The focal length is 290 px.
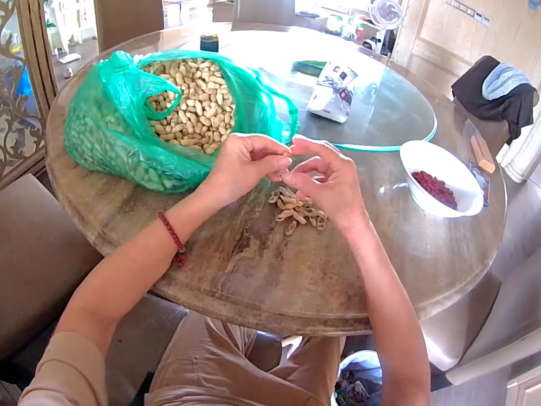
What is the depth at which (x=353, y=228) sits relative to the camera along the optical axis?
0.335 meters

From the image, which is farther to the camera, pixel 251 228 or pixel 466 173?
pixel 466 173

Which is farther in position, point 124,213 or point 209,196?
point 124,213

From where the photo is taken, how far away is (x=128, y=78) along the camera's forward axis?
1.135ft

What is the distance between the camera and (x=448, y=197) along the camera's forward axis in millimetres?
501

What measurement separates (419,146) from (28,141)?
7.253 feet

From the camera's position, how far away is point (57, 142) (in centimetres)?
46.9

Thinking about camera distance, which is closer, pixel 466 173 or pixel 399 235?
pixel 399 235

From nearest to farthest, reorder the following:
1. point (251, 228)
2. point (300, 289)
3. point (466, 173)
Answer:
point (300, 289) → point (251, 228) → point (466, 173)

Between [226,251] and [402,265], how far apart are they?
0.270m

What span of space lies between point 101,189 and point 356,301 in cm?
42.6

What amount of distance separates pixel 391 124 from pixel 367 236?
0.460 meters

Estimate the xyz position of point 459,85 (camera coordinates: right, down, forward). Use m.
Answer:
(1.080, -0.621, 1.239)

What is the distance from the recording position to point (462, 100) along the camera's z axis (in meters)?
1.202

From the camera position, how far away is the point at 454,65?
1.956m

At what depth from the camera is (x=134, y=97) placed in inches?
14.23

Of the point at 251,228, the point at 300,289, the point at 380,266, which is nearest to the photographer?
the point at 380,266

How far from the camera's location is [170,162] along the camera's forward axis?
0.373 meters

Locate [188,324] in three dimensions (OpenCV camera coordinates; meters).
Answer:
(-0.171, 0.264, 0.561)

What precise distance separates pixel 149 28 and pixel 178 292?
149.1cm

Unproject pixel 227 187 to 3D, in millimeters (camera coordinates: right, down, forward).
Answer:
(-49, -18, 326)

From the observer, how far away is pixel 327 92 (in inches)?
21.68

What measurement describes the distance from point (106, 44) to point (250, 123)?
1321 mm
